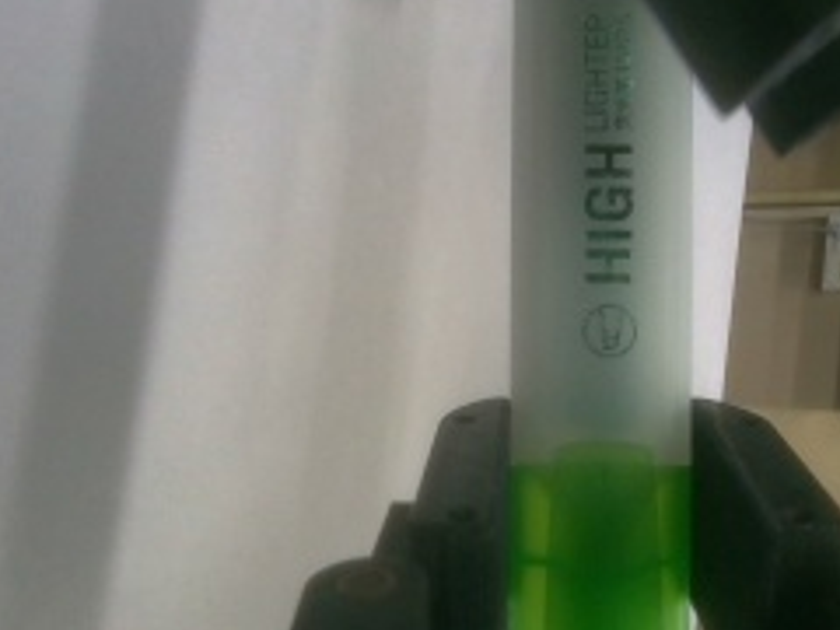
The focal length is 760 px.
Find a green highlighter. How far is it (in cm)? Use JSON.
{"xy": [600, 89], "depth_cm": 8.5}
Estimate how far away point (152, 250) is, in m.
0.121
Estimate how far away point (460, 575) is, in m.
0.072
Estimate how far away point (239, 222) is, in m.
0.136
